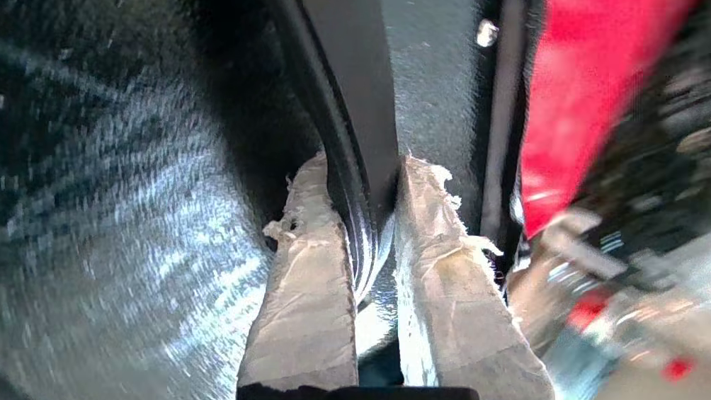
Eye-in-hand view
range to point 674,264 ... 62.2 centimeters
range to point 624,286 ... 67.0 centimeters
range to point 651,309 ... 63.3 centimeters
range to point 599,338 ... 72.1 centimeters
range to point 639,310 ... 64.9 centimeters
